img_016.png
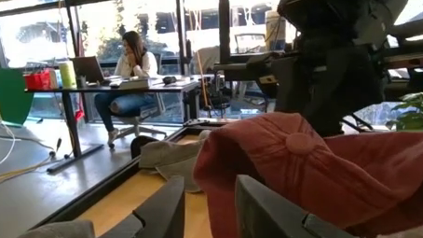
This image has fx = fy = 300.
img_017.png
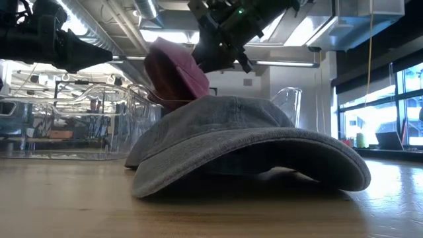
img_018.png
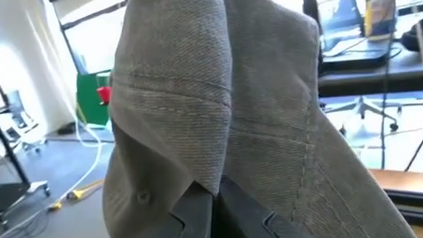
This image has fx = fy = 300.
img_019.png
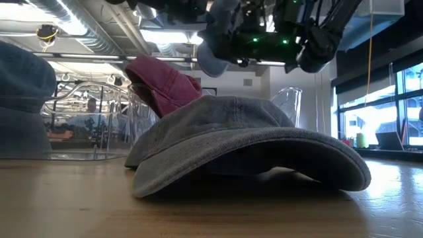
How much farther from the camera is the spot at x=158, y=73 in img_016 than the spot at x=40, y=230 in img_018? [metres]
1.21 m

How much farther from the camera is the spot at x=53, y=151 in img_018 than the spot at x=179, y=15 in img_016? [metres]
0.67 m

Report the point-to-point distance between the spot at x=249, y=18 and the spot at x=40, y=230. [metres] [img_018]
2.79 m

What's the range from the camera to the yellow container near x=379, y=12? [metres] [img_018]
1.06 m

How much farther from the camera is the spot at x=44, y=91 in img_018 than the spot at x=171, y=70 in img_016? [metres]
0.69 m

